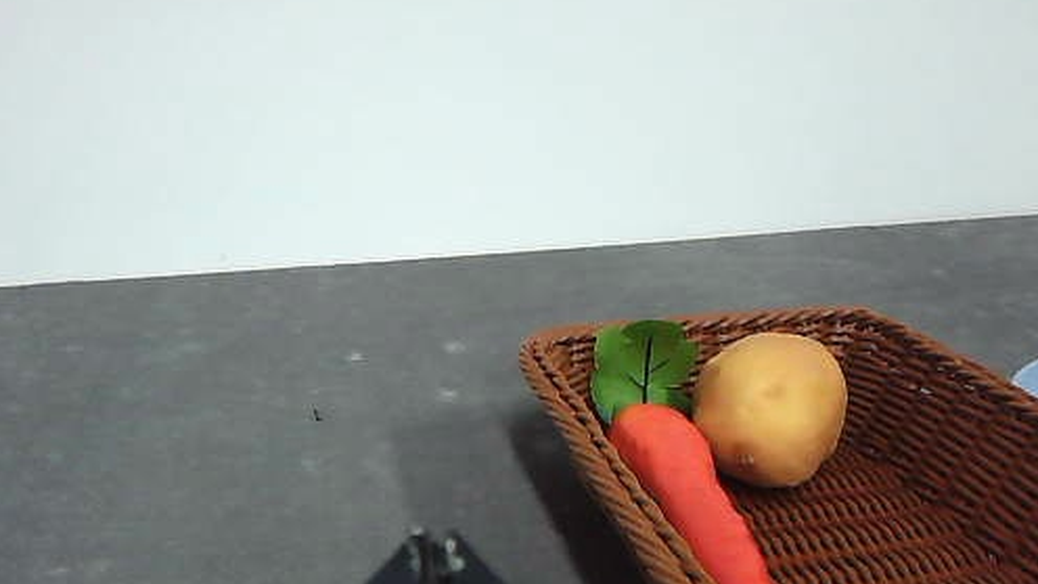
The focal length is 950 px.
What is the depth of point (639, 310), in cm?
66.5
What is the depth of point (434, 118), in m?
0.73
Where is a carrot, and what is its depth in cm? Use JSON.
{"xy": [658, 442], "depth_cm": 39.0}
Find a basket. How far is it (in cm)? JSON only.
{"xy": [928, 559], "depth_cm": 37.0}
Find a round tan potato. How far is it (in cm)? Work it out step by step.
Pixel: (769, 396)
Edges: (696, 404), (844, 415)
Size in the image = √((844 − 696)² + (415 − 404)²) = 148 px
Real size ≈ 6.1 cm
Distance from the camera = focal length × real size / size in the image = 950 × 6.1 / 148 = 39.2 cm
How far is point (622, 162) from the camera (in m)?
0.78
